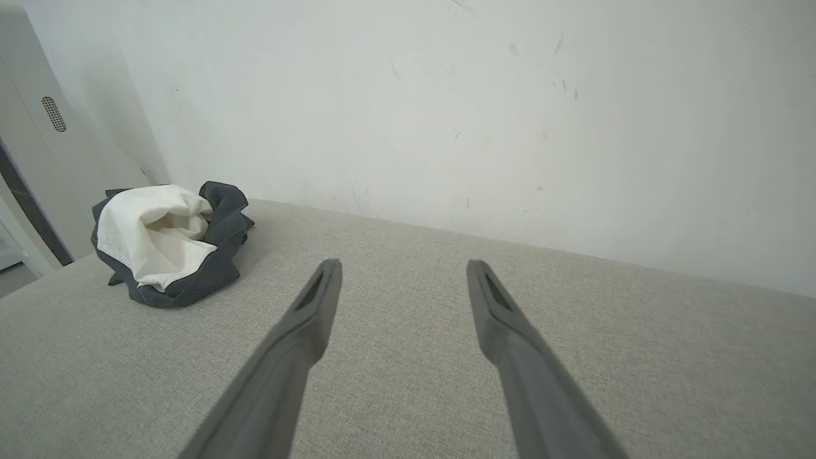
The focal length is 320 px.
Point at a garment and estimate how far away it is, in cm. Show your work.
Pixel: (168, 250)
Edge pixels: (96, 252), (244, 240)
Apparent size = √((244 − 96)² + (252 − 240)²) = 148 px
Actual size ≈ 17.5 cm
Depth = focal length × actual size ÷ apparent size = 320 × 17.5 ÷ 148 = 37.8 cm
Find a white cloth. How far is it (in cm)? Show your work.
Pixel: (154, 217)
Edge pixels: (127, 265), (190, 192)
Apparent size = √((190 − 127)² + (265 − 192)²) = 96 px
Actual size ≈ 11.3 cm
Depth = focal length × actual size ÷ apparent size = 320 × 11.3 ÷ 96 = 37.7 cm
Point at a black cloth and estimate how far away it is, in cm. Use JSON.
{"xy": [225, 234], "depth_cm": 38.7}
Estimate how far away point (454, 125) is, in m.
0.542
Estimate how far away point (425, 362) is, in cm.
25.6
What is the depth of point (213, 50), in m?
0.693
